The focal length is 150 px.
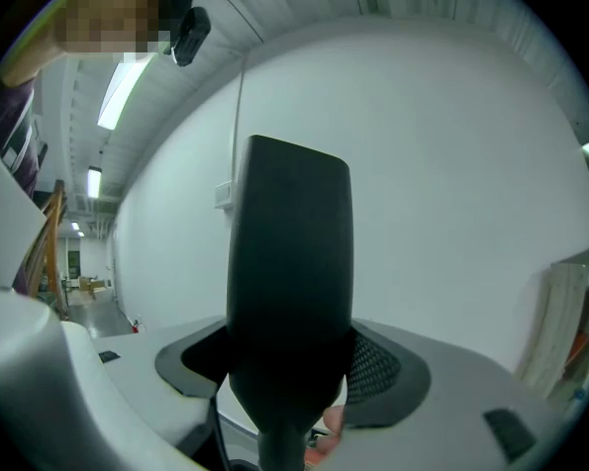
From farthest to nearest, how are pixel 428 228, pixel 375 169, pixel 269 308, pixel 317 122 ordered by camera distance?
pixel 317 122
pixel 375 169
pixel 428 228
pixel 269 308

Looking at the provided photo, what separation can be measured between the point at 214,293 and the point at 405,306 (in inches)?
25.83

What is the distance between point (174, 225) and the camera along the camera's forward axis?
723mm

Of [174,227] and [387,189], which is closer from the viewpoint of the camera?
[387,189]

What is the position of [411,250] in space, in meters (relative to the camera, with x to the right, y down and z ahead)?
(0.281, 0.035, 0.308)

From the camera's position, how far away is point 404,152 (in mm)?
322

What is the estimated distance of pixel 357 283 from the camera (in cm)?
35.1

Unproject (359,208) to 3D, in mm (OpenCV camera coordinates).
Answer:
(166, -70, 362)

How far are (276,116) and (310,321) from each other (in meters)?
0.643

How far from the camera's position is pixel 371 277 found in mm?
340

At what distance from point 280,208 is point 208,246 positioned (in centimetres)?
60.5

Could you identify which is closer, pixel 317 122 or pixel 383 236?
pixel 383 236

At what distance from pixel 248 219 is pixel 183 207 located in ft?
2.775

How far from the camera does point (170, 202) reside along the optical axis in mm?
772

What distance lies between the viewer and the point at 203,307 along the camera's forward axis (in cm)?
57.7

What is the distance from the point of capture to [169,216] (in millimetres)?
761

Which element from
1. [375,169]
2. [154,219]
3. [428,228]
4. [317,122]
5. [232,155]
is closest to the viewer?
[428,228]

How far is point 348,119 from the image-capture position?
381 millimetres

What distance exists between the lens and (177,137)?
0.852 metres

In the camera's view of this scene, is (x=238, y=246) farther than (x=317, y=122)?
No

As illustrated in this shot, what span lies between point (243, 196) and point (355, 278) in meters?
0.353

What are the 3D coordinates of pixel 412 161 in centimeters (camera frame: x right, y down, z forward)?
(30.8, -19.5, 31.4)

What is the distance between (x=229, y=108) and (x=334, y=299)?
0.943 meters
